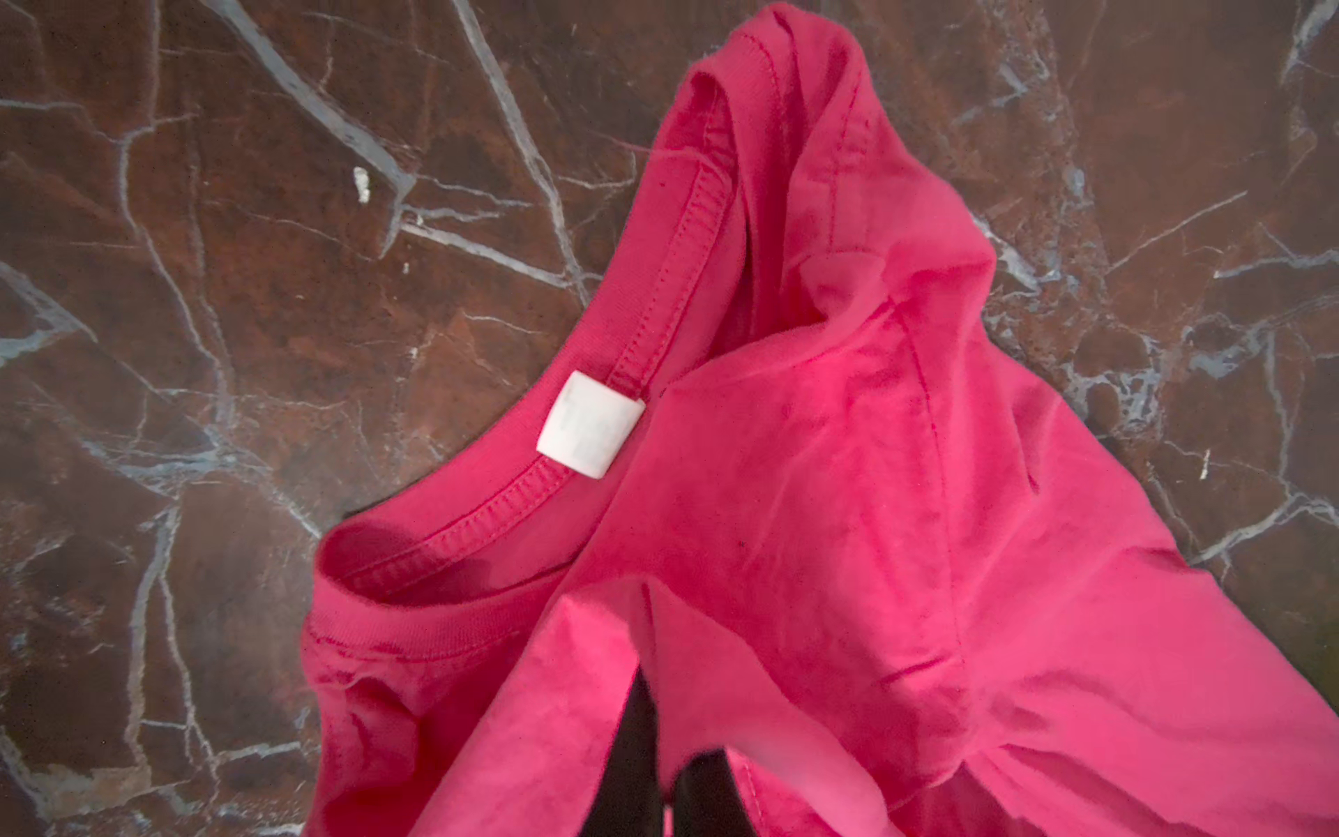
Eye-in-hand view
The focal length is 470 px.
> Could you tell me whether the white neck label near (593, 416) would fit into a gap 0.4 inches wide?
no
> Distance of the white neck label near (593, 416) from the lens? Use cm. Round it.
14 centimetres
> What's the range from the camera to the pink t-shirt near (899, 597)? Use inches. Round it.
6 inches
